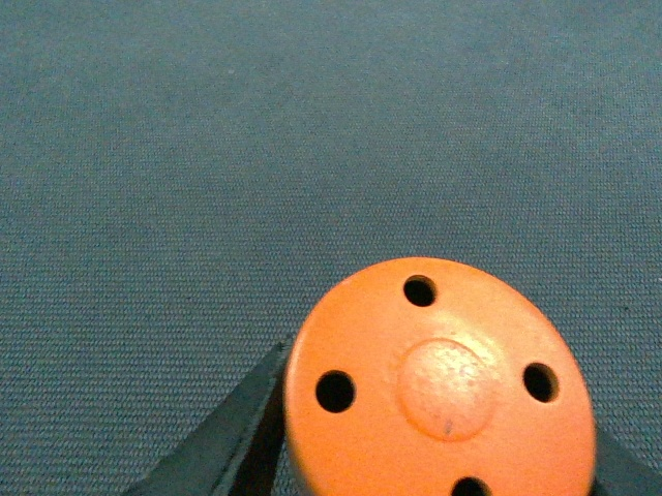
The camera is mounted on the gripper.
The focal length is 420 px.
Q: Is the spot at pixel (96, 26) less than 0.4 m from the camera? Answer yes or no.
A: Yes
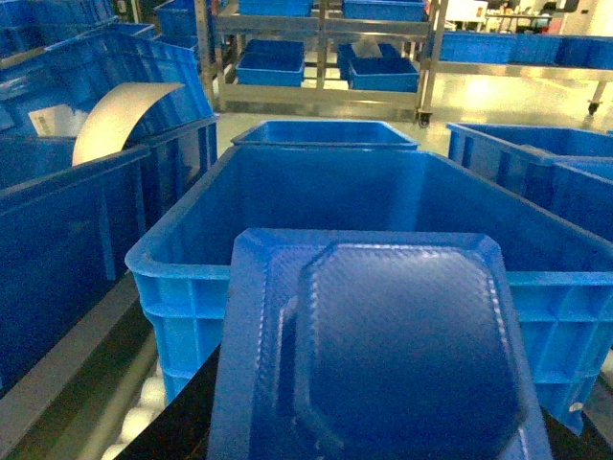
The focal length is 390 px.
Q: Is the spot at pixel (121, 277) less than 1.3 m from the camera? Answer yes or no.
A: Yes
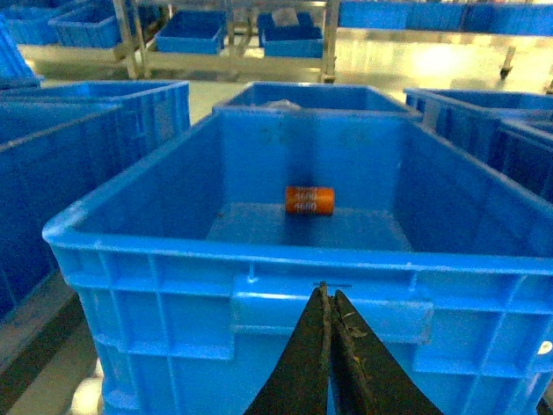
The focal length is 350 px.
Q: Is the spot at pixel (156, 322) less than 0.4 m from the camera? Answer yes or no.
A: Yes
